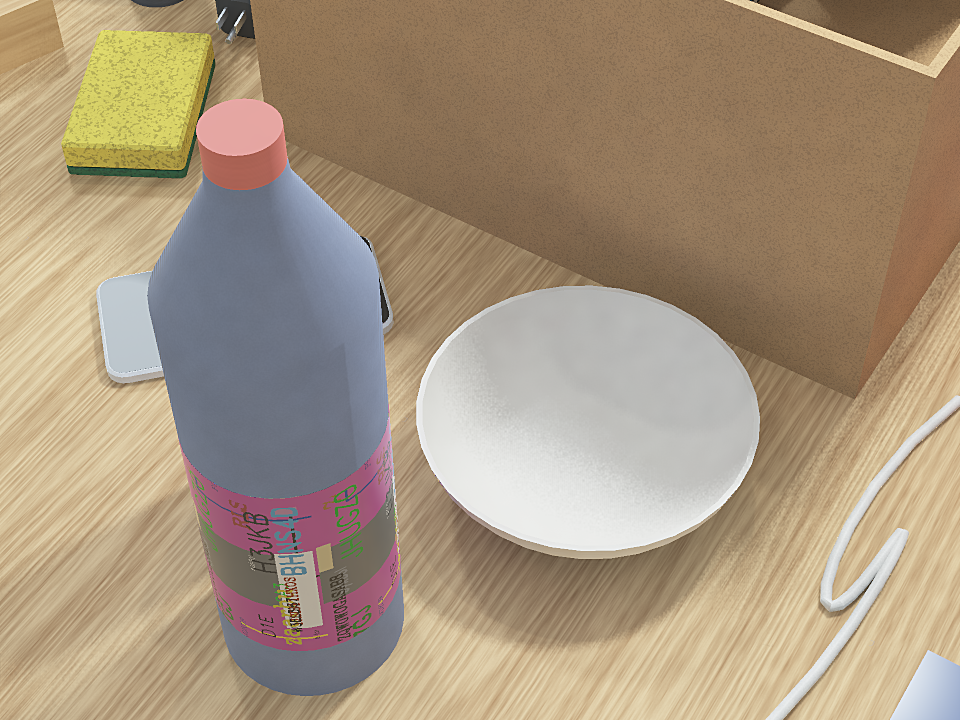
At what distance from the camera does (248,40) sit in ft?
3.631

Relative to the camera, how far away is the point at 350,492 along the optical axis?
2.234 ft

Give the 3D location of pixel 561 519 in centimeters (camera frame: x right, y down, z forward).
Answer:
(4.1, 8.0, 84.3)

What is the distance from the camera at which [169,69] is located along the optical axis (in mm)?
1048

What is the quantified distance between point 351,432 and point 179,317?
86 mm

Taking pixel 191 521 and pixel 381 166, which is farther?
pixel 381 166

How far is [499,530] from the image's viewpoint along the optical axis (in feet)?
2.599

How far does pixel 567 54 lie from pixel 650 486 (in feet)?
0.738

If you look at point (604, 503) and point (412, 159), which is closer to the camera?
point (604, 503)

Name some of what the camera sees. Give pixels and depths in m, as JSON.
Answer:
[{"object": "charger", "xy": [235, 19], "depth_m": 1.096}]

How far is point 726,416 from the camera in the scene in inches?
33.86

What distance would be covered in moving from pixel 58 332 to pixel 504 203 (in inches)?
10.32

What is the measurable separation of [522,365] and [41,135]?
0.362 m

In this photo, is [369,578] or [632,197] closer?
[369,578]

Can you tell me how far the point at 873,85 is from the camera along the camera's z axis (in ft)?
2.477

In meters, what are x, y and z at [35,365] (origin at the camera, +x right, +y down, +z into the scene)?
(-0.245, 0.003, 0.919)

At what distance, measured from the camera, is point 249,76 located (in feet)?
3.550

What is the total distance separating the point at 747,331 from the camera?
91.2 cm
